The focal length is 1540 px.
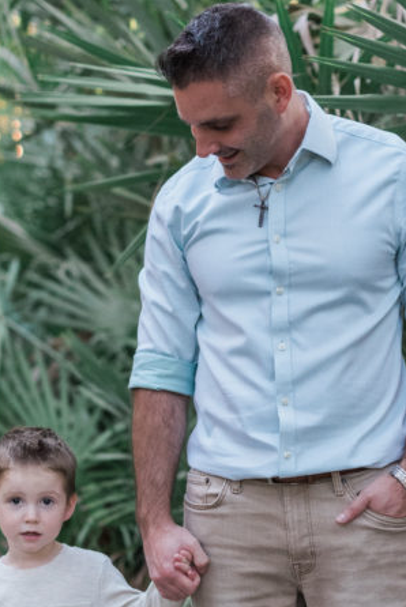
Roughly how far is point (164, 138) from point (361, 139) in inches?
125

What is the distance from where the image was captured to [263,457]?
296 cm

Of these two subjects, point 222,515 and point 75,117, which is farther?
point 75,117

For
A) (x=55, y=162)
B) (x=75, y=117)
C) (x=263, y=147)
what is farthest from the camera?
(x=55, y=162)

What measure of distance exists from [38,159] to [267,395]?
5.05m

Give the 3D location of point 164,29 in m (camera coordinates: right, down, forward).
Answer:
(-0.14, -0.98, 5.62)

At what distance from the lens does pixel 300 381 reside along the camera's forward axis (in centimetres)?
295

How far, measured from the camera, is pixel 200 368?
313cm

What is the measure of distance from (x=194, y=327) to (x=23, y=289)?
385 centimetres

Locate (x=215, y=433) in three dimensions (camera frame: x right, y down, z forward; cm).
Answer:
(3, 26, 305)

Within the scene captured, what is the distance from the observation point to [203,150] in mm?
2943

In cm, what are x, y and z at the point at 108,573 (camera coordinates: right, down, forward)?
(-19, 55, 312)

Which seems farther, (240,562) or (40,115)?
(40,115)

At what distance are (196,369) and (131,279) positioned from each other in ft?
9.79

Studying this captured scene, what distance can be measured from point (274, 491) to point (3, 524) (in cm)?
56

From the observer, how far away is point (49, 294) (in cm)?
683

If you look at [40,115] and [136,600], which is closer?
[136,600]

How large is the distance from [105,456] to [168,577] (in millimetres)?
2585

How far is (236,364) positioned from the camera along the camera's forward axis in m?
3.02

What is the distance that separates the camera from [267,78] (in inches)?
114

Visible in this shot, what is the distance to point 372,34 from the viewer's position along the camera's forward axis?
4.70m

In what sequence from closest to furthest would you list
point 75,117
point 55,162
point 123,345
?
1. point 75,117
2. point 123,345
3. point 55,162

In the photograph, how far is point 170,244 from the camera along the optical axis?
10.2 ft
